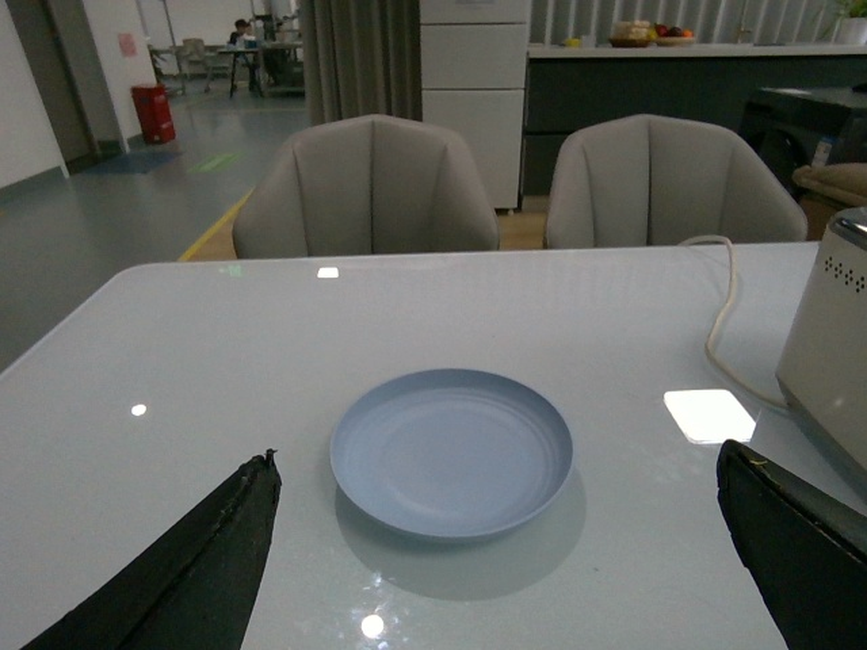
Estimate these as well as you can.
Operator: my fingertips and the plate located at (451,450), less than 0.9 metres apart?
(1) Yes (2) No
Robot: 1
